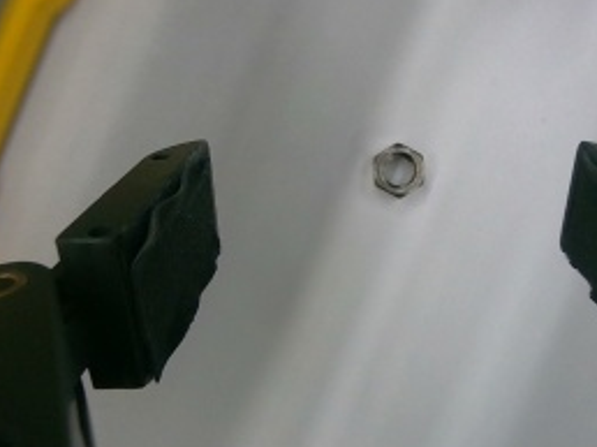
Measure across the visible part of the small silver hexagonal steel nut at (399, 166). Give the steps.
Actual size ≈ 2.3 cm
Endpoints: (399, 144), (399, 198)
Size in the image = 198 − 144 = 54 px
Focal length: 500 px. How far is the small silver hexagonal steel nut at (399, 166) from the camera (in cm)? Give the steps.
Depth = focal length × actual size ÷ size in the image = 500 × 2.3 ÷ 54 = 21.3 cm
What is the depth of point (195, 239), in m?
0.095
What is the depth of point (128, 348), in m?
0.076
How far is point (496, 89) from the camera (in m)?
0.220
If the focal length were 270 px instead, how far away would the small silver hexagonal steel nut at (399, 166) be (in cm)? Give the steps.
Depth = focal length × actual size ÷ size in the image = 270 × 2.3 ÷ 54 = 11.5 cm
